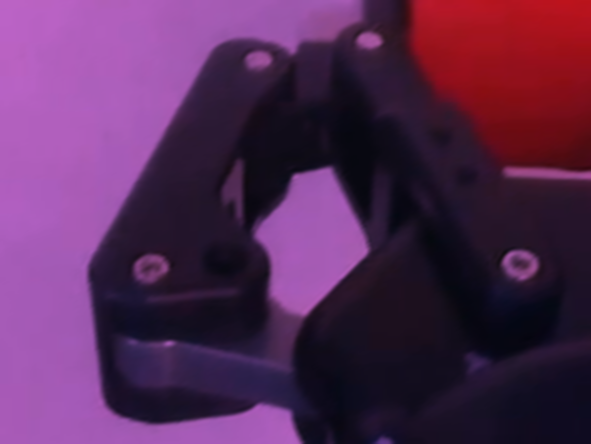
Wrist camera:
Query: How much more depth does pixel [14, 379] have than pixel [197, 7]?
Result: 112 millimetres
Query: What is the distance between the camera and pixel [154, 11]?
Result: 456 millimetres
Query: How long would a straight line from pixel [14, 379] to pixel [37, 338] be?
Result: 27 millimetres
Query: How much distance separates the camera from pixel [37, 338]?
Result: 551 millimetres
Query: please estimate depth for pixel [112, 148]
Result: 491 millimetres
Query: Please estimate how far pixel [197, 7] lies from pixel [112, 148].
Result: 69 millimetres
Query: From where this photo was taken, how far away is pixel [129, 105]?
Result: 480 millimetres
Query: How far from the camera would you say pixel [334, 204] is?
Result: 504 millimetres
